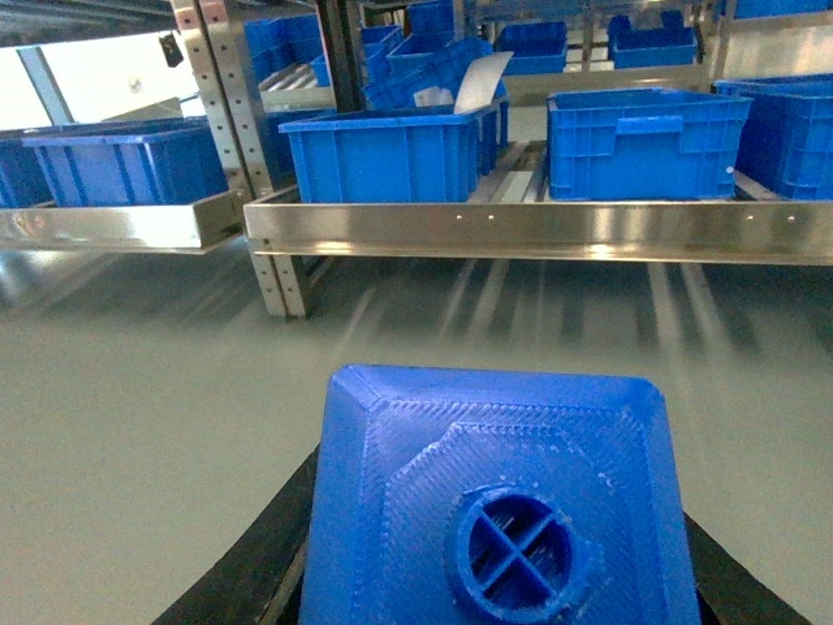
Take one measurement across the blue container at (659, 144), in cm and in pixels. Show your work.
Real size ≈ 31.5 cm
Opposite edges: (549, 144), (738, 144)
Apparent size = 738 - 549 = 189 px
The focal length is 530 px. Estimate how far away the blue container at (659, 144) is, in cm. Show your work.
Distance = focal length * real size / apparent size = 530 * 31.5 / 189 = 88.3 cm
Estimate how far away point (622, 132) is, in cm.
90.1
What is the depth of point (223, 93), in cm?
110.0
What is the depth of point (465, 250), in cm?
100.1
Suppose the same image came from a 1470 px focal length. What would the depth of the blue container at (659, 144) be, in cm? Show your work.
Distance = focal length * real size / apparent size = 1470 * 31.5 / 189 = 245.0 cm
